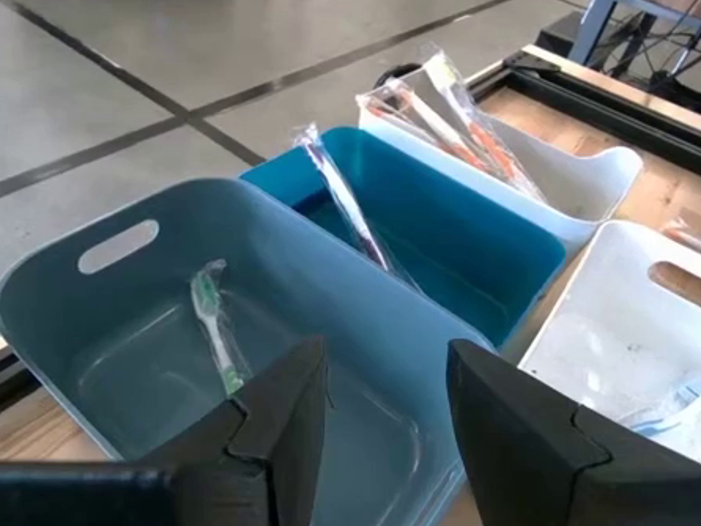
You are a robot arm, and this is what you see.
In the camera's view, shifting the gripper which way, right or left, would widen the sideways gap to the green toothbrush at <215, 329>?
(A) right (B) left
A
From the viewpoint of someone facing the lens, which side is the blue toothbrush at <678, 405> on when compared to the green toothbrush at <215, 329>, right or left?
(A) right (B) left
B
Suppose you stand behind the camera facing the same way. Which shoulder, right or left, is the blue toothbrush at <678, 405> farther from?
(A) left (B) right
A
